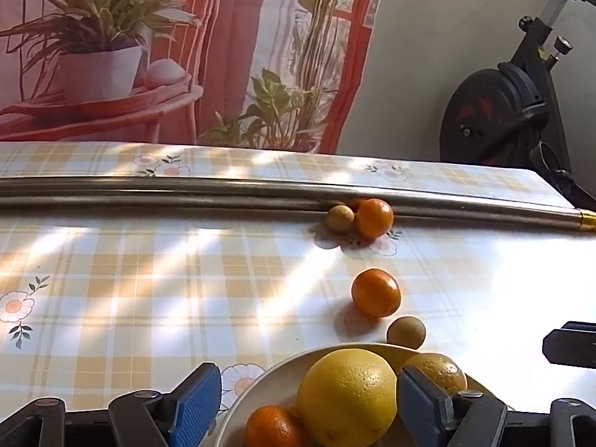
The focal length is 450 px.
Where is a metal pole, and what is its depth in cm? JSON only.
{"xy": [134, 193], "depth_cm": 36.8}
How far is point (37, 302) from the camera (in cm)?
27.7
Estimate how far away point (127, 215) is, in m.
0.372
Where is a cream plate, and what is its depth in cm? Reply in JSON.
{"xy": [230, 424], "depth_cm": 21.5}
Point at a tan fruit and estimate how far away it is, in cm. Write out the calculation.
Pixel: (405, 331)
Opposite edges: (388, 326), (426, 336)
Size in the image = √((426 - 388)² + (336 - 326)²) = 39 px
Actual size ≈ 2.7 cm
Distance = focal length · actual size / size in the image = 450 · 2.7 / 39 = 31.2 cm
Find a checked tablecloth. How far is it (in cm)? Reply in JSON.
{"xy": [74, 291], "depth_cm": 29.2}
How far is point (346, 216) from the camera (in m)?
0.404
